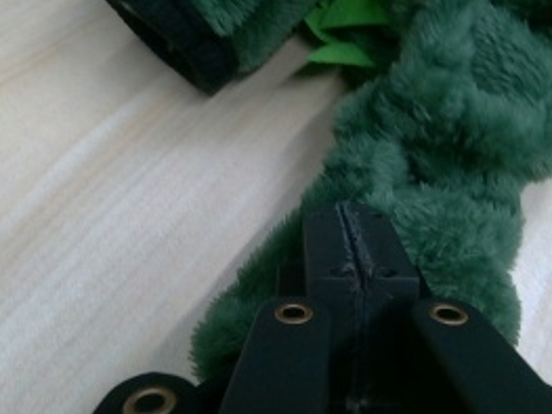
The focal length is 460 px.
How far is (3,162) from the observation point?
0.394 ft

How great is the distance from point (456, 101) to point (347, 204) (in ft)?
0.10

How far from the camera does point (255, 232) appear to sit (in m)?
0.12

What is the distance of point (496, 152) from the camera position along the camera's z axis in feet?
0.30

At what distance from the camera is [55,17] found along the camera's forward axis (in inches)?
5.56

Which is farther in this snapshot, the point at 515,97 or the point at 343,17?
the point at 343,17

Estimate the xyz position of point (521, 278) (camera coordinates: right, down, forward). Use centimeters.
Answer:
(6.7, 1.9, 11.9)

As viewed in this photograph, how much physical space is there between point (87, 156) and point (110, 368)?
0.06 meters

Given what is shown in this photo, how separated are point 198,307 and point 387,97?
65 mm

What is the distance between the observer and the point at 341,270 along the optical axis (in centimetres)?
7.4

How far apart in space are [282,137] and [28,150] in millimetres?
67

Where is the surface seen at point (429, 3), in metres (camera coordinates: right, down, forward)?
(0.033, -0.044, 0.097)

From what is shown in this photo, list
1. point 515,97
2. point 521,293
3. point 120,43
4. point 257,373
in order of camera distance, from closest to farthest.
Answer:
point 257,373 < point 515,97 < point 521,293 < point 120,43

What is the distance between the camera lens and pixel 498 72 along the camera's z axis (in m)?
0.09

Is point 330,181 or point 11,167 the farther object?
point 11,167

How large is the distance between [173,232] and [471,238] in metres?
0.07

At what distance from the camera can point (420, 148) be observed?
96mm

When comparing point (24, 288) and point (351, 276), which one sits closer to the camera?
point (351, 276)

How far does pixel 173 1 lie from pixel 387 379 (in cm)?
9.6

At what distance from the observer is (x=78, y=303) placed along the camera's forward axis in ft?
0.35

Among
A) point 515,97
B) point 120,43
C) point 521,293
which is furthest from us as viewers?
point 120,43

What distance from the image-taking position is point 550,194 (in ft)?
0.43

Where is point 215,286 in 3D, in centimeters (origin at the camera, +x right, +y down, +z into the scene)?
(-1.5, 1.9, 11.1)
